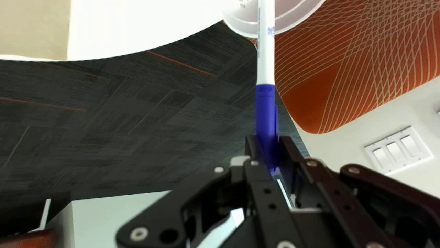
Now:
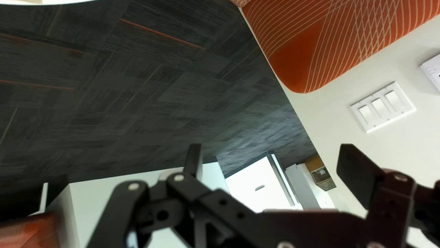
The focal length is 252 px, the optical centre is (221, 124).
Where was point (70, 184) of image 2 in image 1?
[72, 202]
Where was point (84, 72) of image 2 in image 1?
[97, 95]
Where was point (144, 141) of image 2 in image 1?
[150, 162]
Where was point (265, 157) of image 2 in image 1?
hidden
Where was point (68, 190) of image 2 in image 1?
[70, 208]
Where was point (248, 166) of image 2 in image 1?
hidden
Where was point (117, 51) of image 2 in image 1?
[131, 76]
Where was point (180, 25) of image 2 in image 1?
[194, 54]
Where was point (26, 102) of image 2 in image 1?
[38, 121]
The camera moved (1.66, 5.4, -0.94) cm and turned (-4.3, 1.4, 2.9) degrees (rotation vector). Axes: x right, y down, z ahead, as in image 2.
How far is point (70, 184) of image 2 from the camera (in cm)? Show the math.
Same point in image 1: (72, 202)
Lens distortion: small
Without the rotation = (72, 202) rotated by (4.3, -1.4, -2.9) degrees = (71, 190)
Shift in y = 190 - 184 = 6 px, too small to triangulate
Depth: about 258.0 cm
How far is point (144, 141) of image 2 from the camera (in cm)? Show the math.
Same point in image 1: (150, 162)
Lens distortion: small
Without the rotation = (150, 162) rotated by (4.3, -1.4, -2.9) degrees = (146, 147)
Shift in y = 147 - 141 = 6 px, too small to triangulate
Depth: about 243.3 cm
